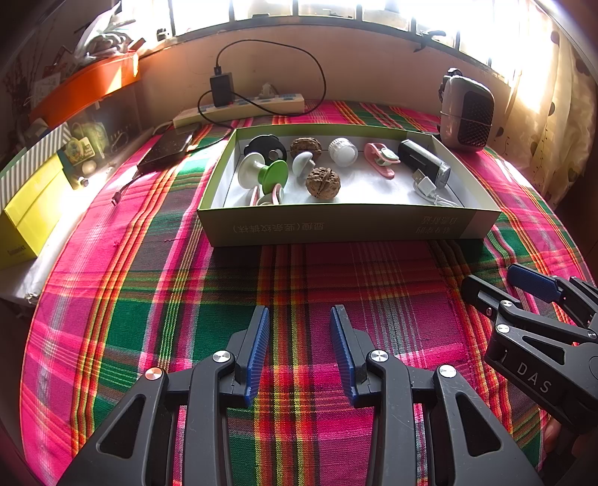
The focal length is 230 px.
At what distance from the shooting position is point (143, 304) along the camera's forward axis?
13.2 centimetres

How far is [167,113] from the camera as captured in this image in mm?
421

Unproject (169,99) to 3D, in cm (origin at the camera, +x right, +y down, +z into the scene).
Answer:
(-31.1, -37.2, 39.7)

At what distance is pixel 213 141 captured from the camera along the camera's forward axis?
0.292 metres

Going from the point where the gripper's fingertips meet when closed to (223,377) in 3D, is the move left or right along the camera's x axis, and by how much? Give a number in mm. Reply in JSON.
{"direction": "left", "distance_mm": 26}

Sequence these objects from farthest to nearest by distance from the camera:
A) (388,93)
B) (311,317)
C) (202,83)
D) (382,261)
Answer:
1. (388,93)
2. (202,83)
3. (382,261)
4. (311,317)

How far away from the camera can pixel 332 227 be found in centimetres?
15.0

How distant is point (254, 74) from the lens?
15.43 inches

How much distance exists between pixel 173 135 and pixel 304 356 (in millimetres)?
387

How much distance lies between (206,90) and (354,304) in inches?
21.58

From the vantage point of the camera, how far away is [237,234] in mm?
152

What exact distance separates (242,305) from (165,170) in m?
0.224

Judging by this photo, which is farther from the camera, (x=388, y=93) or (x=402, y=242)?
(x=388, y=93)

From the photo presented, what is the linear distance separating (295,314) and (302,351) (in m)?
0.023

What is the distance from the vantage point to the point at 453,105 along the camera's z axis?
239 millimetres

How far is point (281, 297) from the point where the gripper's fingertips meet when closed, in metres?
0.015

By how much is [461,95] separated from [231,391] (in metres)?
0.422

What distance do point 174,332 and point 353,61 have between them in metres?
0.582

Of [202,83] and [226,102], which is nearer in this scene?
[226,102]

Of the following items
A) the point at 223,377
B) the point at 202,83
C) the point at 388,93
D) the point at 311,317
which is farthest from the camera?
the point at 388,93

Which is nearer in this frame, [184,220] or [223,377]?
[223,377]

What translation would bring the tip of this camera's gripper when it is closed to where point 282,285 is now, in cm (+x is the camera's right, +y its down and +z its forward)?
(-1.0, -1.5, 1.2)

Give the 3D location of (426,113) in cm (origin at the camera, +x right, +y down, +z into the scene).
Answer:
(33.6, -37.1, 45.5)

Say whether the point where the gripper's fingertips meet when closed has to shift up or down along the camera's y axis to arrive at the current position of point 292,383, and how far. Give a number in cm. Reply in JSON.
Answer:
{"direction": "down", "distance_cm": 3.1}

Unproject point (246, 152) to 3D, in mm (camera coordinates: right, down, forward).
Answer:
(-49, -95, 198)

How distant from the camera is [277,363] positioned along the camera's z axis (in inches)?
4.42

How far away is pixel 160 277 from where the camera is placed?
5.78 inches
